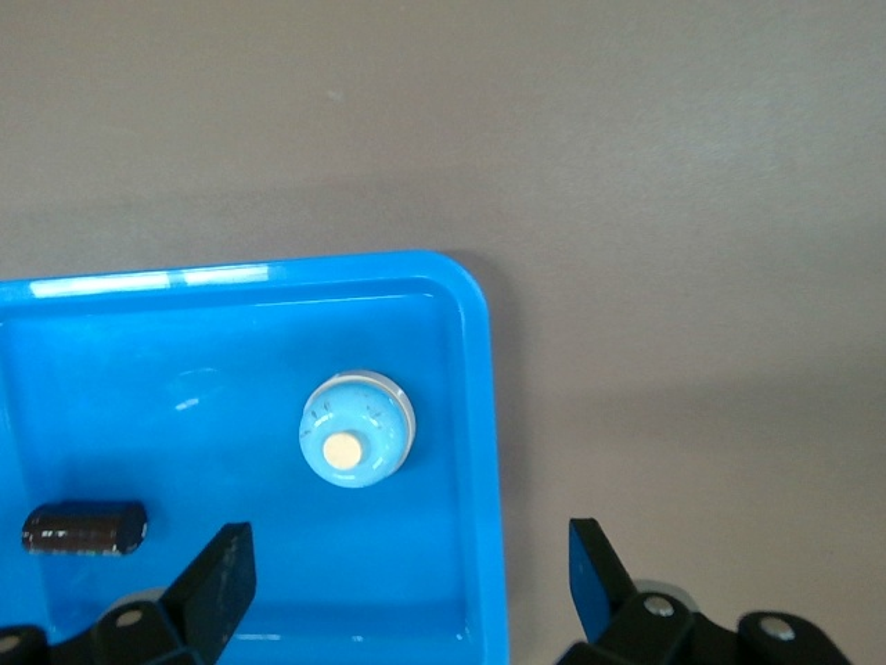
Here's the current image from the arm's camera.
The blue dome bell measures 6.2 cm across.
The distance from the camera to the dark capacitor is 31.7 cm.
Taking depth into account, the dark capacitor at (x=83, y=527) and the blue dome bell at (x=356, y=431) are 18.7 cm apart.
